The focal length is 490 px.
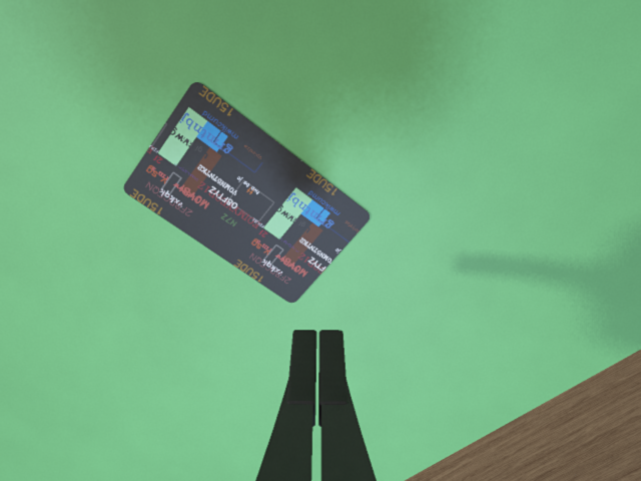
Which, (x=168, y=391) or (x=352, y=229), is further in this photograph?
(x=168, y=391)

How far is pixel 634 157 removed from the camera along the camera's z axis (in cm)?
19.3

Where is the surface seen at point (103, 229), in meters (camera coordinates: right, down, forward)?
(-0.090, -0.004, 0.203)

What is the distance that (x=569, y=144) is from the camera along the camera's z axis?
191mm

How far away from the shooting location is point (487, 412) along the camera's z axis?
0.244 m

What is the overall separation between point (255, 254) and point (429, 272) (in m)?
0.075

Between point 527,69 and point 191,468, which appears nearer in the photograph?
point 527,69

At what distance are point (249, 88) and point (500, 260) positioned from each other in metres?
0.125

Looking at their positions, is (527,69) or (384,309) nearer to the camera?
(527,69)

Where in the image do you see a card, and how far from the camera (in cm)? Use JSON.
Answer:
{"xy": [244, 195], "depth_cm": 19.7}

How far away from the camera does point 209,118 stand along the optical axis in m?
0.184

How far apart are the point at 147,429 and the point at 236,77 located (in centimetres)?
17.7

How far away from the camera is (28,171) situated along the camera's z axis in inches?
7.57

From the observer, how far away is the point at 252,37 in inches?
6.84

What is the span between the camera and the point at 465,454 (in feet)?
4.743

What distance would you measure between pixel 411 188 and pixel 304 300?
2.64 inches

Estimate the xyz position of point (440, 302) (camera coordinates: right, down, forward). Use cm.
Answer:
(5.3, 2.7, 21.8)

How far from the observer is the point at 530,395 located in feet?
0.789
